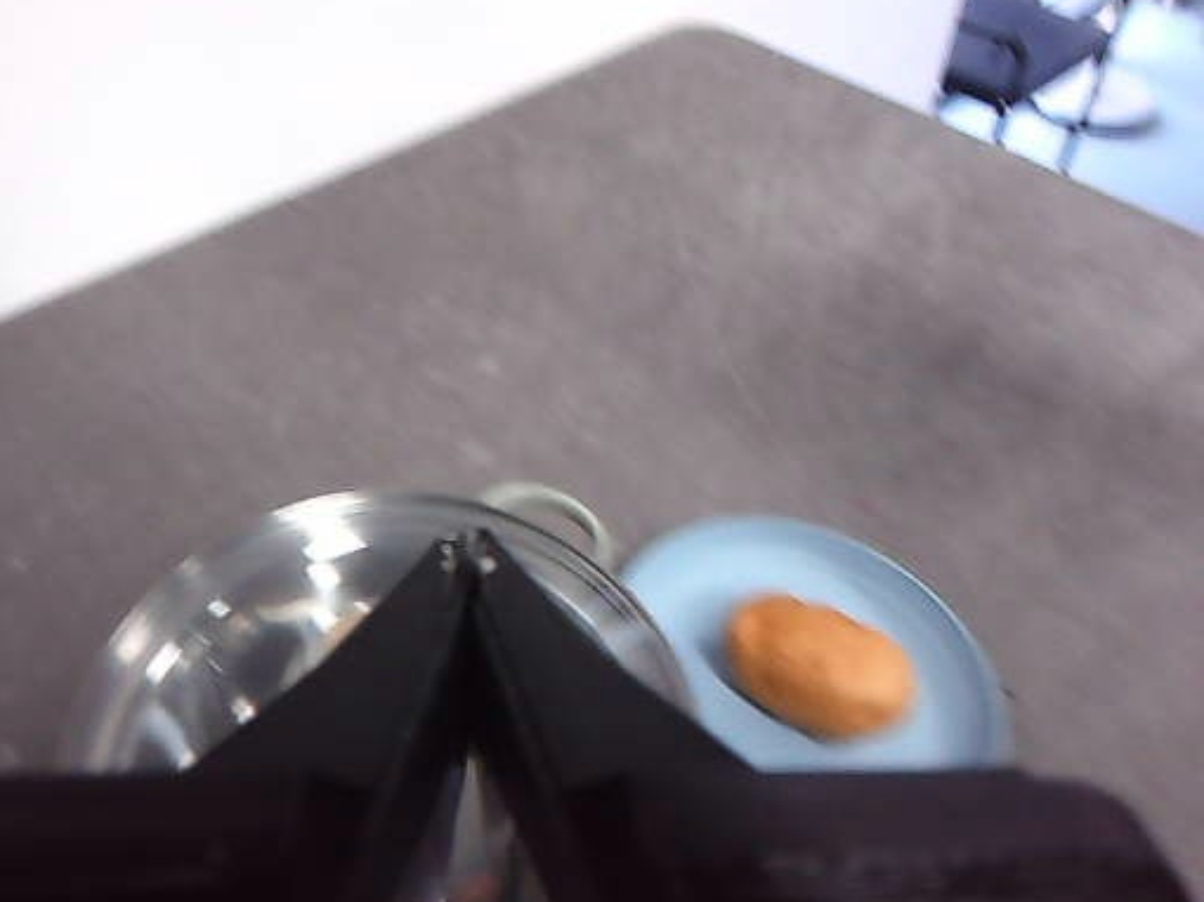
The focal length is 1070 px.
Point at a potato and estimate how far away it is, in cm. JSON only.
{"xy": [820, 664], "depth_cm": 52.8}
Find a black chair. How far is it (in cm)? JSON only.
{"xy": [1025, 17], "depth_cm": 201.5}
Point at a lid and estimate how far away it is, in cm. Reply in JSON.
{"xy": [246, 631], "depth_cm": 47.9}
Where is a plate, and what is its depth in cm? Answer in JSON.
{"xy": [910, 596], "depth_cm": 60.3}
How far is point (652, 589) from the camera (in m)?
0.61
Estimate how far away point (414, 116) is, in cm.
102.5
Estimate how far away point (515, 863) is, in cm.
9.2
